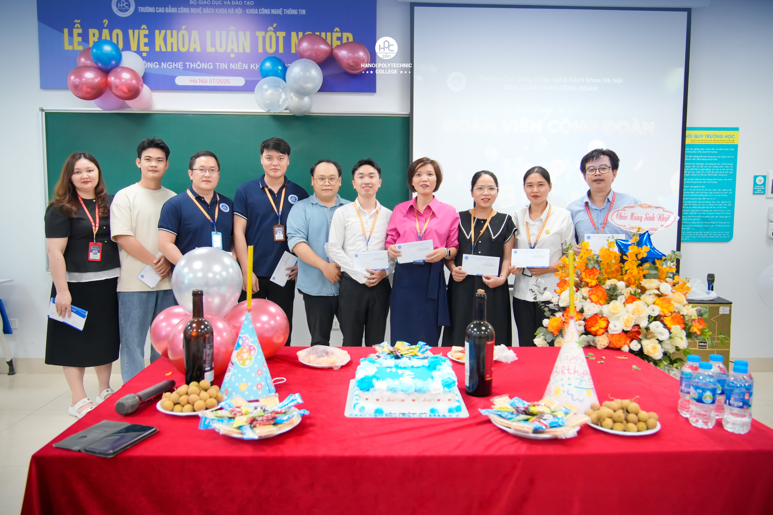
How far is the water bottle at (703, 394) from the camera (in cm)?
136.1
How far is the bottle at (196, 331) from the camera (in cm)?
161.8
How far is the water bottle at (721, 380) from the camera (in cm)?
146.1
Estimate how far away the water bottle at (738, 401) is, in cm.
133.1
